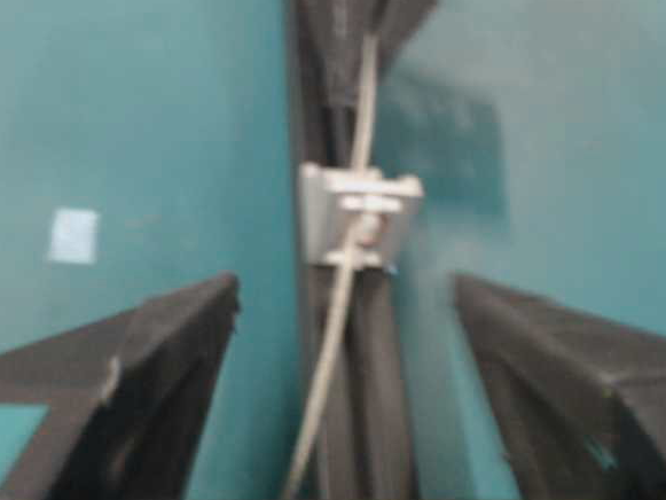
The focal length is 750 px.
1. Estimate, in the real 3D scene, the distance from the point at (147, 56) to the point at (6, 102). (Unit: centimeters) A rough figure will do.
5 cm.
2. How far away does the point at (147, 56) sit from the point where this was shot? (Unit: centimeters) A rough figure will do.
26 cm.
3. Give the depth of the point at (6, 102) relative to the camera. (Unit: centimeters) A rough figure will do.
23 cm.
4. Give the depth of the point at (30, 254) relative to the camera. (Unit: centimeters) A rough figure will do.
20 cm.
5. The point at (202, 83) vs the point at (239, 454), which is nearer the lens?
The point at (239, 454).
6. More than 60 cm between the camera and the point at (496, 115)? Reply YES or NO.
NO.
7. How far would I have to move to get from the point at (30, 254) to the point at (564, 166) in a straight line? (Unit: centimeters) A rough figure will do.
18 cm.
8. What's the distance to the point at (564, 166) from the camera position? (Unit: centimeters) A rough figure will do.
27 cm.
